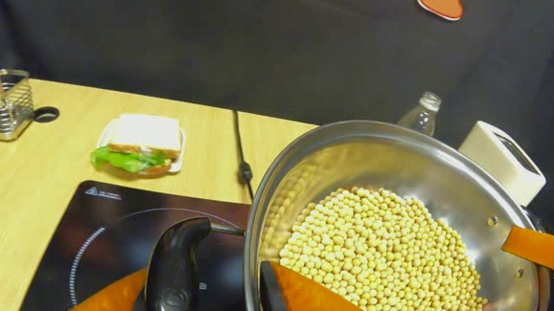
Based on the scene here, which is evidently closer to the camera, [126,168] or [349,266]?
[349,266]

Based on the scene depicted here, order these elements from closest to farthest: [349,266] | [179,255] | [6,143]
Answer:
[179,255], [349,266], [6,143]

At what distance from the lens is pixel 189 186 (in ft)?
1.483

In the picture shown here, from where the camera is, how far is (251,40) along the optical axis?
0.618m

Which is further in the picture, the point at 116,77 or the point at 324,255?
the point at 116,77

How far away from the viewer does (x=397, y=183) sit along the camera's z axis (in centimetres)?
28.4

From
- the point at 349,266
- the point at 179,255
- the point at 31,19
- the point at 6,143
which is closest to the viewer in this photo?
the point at 179,255

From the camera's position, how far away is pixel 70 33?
20.81 inches

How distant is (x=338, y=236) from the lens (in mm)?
230

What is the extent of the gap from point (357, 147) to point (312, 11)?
0.469m

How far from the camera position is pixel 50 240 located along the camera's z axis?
248 millimetres

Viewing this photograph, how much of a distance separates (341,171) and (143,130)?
35.2cm

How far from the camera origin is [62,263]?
23.3cm

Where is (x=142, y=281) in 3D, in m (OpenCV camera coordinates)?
(-0.056, 0.067, 0.118)

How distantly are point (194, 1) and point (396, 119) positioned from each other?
0.559 m

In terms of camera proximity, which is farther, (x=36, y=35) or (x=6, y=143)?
(x=36, y=35)

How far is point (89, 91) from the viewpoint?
1.965 ft

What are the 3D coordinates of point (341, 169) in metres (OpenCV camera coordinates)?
(0.055, 0.014, 0.255)

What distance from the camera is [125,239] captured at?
28.8 cm

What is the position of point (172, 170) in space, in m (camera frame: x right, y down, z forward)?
(-0.163, 0.029, 0.460)

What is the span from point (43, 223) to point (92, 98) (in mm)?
403

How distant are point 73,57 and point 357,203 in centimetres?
70.2

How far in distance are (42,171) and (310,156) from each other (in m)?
0.389
